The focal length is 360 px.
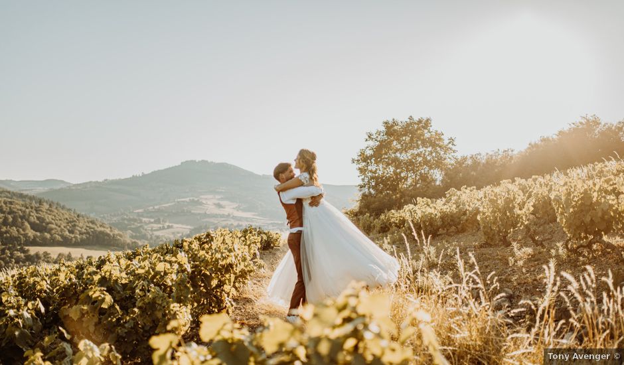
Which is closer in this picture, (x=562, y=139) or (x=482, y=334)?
(x=482, y=334)

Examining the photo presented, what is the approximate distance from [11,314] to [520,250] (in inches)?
298

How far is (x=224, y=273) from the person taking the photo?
5.73 meters

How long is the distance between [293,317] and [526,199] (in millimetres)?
5938

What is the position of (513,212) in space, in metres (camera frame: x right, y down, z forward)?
(4.08, 0.60, 7.28)

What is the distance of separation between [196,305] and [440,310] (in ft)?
10.9

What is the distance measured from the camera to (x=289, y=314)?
201 inches

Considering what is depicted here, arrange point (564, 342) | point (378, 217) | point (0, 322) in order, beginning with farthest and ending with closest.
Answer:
point (378, 217) > point (0, 322) > point (564, 342)

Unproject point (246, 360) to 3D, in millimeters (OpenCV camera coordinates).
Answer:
(-243, 663, 1338)

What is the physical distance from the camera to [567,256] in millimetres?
5570

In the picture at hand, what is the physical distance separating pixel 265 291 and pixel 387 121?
75.1 feet

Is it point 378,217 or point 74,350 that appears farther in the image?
point 378,217

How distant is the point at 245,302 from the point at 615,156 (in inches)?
1082

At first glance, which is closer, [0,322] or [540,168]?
[0,322]

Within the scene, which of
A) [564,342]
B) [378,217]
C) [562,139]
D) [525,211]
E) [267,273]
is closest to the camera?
[564,342]

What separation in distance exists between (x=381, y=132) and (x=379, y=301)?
27648 mm

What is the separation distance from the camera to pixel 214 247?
6.66 metres

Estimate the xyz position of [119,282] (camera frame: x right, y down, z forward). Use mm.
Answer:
(-2385, 1235, 4445)

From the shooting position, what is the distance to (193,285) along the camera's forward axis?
17.3 ft

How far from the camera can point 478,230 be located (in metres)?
10.2

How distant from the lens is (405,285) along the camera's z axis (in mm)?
5168

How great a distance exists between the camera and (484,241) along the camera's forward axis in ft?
25.8

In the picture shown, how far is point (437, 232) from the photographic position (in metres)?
11.1
